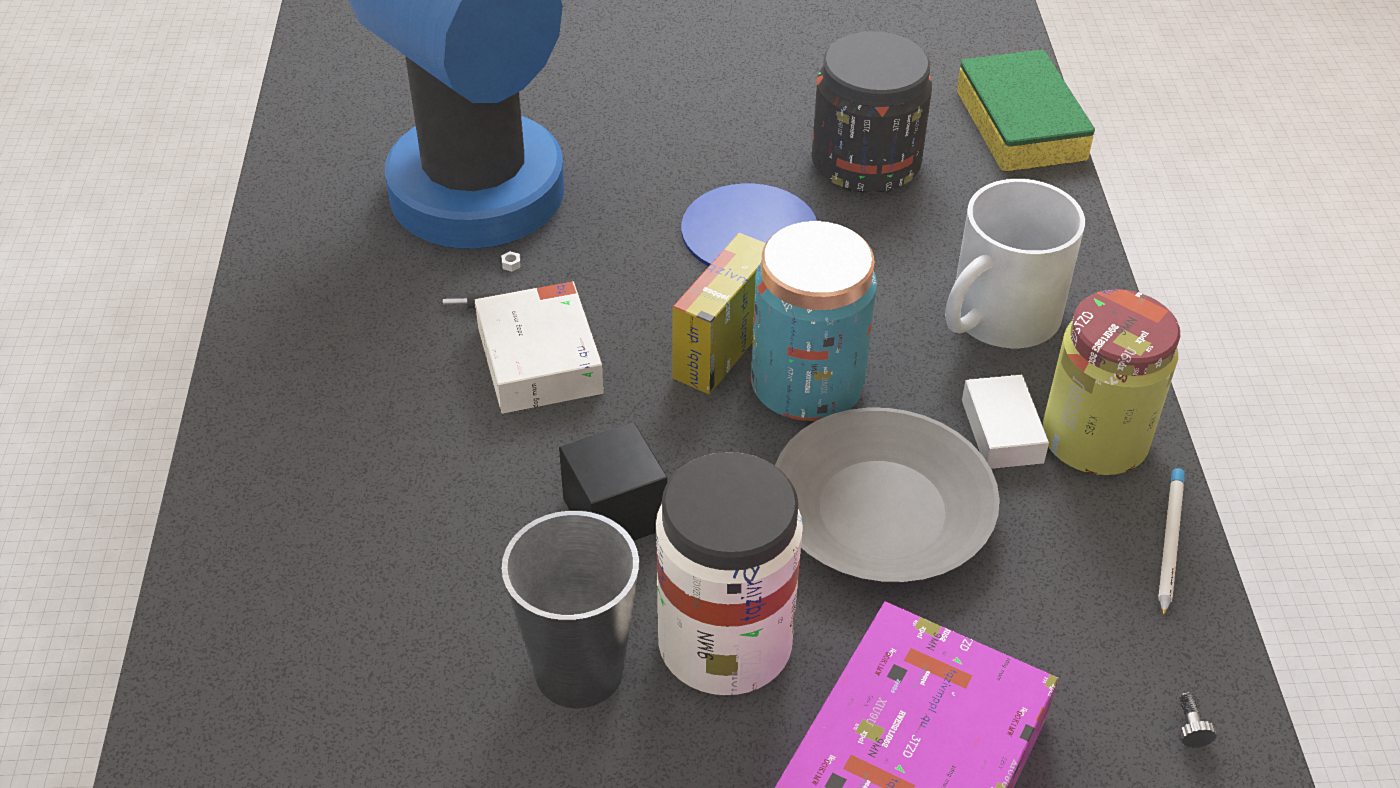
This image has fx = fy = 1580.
Operator: Give me the range from the camera to the bolt near (1195, 726).
Robot: 86.8 centimetres.
Operator: Of the jar near (871, 111) and the spot at (602, 495), which is a longer way from the camera?
Robot: The jar near (871, 111).
Operator: How far away from the viewer does the box near (716, 316) sit?
Robot: 101.9 centimetres.
Operator: Find the depth of the cup near (573, 583).
Robot: 89.6 centimetres.
Operator: Along the viewing direction, how far away is the spot at (793, 334)?
Robot: 98.7 centimetres.
Operator: For this image, is the spot at (488, 133) less than 200 centimetres away from the camera? Reply YES or NO.
Robot: YES.
